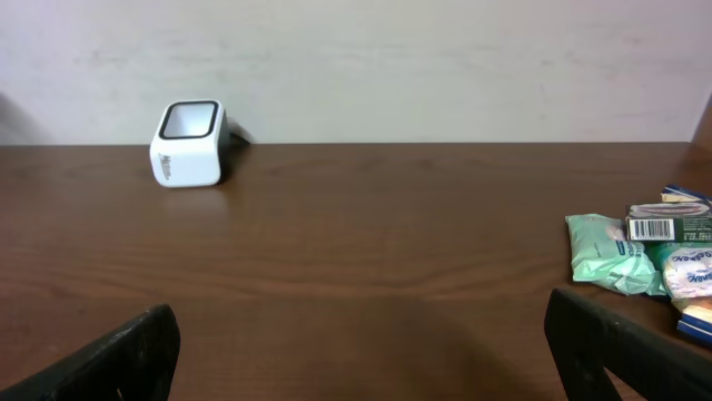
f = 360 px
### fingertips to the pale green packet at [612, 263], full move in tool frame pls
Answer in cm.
right 22.7 cm, down 11.1 cm, forward 19.2 cm

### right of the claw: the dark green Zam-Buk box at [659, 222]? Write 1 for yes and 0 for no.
1

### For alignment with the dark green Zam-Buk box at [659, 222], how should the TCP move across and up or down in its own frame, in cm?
right 27.7 cm, down 8.3 cm

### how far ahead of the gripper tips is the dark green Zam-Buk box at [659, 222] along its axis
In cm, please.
21.7 cm

